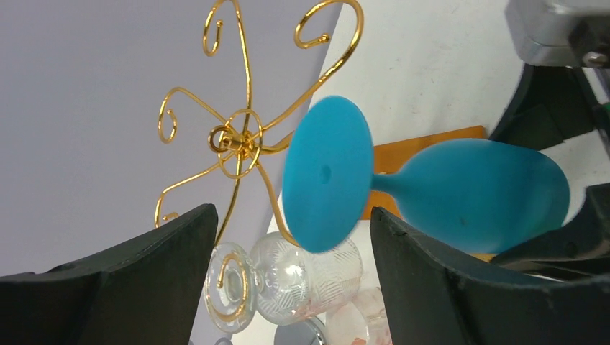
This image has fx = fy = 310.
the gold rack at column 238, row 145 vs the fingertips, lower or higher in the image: Higher.
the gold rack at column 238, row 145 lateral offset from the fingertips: Left 4.7 cm.
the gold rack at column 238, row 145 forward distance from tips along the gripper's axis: 9.1 cm.
